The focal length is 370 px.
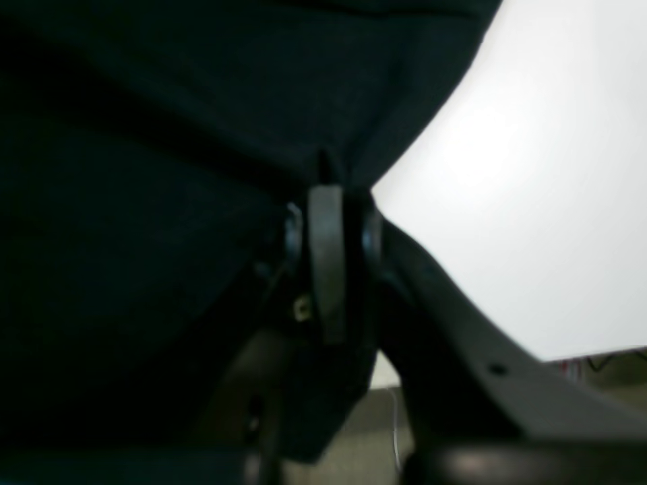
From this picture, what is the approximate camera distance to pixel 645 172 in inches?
5.43

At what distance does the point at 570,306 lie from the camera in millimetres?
136

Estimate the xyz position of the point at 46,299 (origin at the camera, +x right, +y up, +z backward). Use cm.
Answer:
(-7.6, -1.6, -10.6)

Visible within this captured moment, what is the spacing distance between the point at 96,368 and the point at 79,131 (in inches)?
2.65

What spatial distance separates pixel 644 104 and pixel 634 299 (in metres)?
0.077

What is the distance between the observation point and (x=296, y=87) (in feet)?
0.385

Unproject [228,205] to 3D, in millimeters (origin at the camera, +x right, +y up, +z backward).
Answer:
(-28, 11, -112)

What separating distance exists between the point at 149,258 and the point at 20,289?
34 mm

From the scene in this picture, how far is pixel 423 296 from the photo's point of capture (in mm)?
71

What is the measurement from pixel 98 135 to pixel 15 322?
5.6cm

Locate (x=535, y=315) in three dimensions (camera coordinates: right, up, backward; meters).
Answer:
(0.079, -0.027, -0.133)

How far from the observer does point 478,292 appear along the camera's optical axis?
0.421ft

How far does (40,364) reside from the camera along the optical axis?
105mm

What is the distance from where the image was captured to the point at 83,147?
0.361 ft

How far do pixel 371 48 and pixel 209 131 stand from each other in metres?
0.057

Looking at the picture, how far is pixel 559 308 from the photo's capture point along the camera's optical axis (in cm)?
13.5

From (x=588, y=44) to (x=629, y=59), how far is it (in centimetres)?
2.0

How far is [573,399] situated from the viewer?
0.161ft
